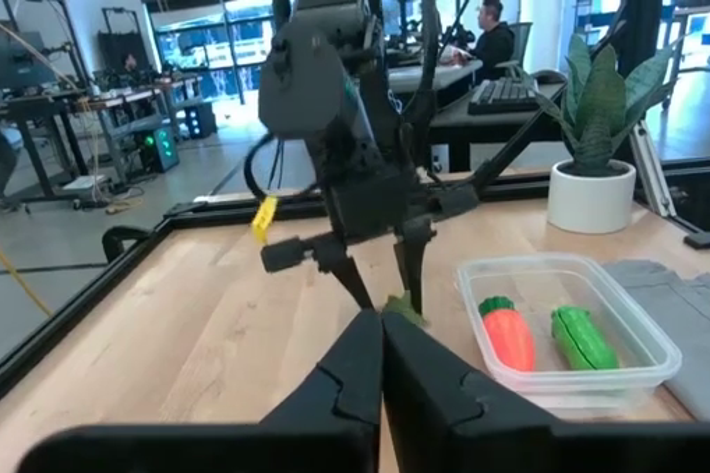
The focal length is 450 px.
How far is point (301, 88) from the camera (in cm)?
28.6
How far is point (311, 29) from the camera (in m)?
0.283
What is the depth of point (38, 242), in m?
3.349
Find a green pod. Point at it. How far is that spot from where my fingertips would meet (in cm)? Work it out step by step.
Where the fingertips would meet: at (383, 334), depth ≈ 11.0 cm
Green pod: at (590, 355), depth ≈ 32.7 cm
Ahead = object depth − fingertip depth = 32.7 − 11.0 = 21.7 cm
Right of the fingertips ≈ 17.2 cm
Down from the fingertips ≈ 5.3 cm
Straight-line distance = √(ahead² + right² + down²) = √(21.7² + 17.2² + 5.3²) = 28.2 cm
